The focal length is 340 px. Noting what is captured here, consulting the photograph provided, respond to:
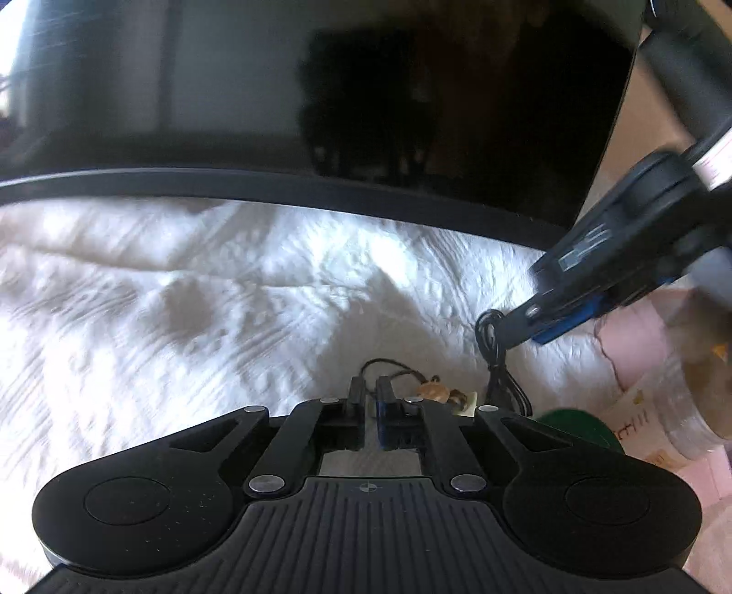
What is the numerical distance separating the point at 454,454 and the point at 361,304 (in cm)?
13.8

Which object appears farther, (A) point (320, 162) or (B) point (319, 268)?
(B) point (319, 268)

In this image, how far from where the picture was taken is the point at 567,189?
16.0cm

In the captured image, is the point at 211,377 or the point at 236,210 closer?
the point at 211,377

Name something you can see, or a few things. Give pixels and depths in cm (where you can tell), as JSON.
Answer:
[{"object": "large black monitor screen", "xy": [320, 92], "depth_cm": 13.0}, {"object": "cable", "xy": [494, 361]}, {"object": "white textured cloth", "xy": [183, 297], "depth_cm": 16.6}, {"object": "thin cord", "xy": [411, 370]}]

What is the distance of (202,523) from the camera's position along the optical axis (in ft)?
0.150

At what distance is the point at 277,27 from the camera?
108 millimetres

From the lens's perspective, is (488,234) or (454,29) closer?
(454,29)

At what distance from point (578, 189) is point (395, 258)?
12.8 cm

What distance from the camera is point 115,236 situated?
17.4cm

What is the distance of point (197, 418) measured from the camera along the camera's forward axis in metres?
0.120

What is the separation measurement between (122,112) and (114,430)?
154mm

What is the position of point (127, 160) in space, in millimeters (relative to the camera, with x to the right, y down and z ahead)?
(-129, -78, 138)

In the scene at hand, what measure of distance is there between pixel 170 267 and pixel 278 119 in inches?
4.45

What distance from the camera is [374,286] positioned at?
0.719 feet

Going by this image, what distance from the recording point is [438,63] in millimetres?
122

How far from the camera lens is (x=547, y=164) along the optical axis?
0.151 metres

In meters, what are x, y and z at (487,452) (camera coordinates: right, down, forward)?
(0.033, 0.040, 0.081)
